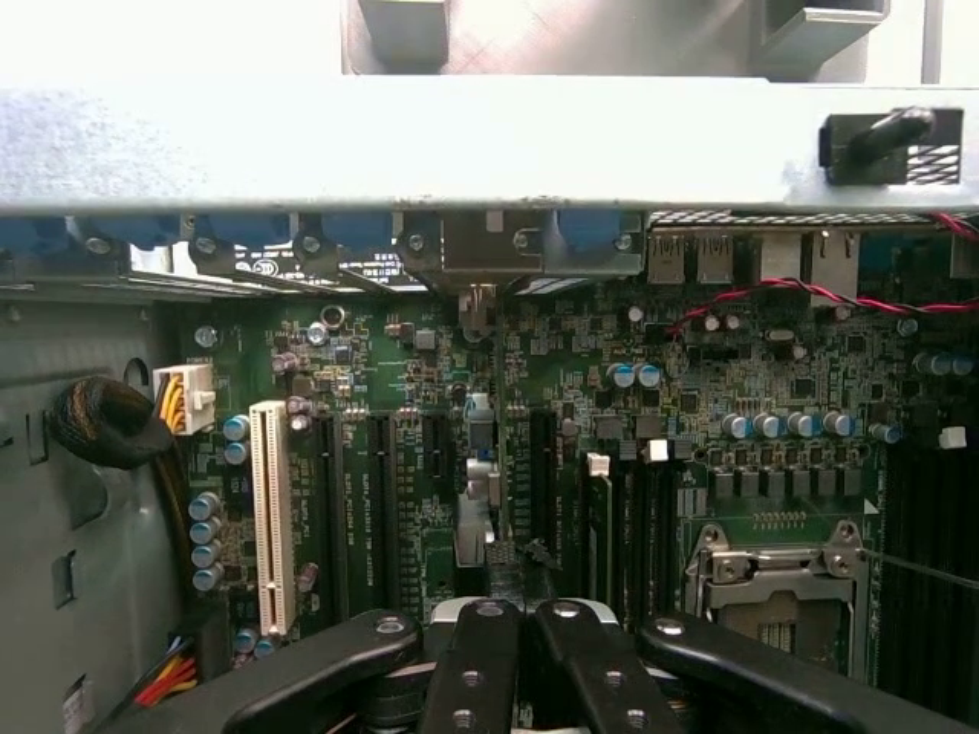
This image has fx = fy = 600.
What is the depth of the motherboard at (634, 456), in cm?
23.5
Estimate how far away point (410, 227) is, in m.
0.117
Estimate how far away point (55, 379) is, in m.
0.168
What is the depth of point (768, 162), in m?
0.079
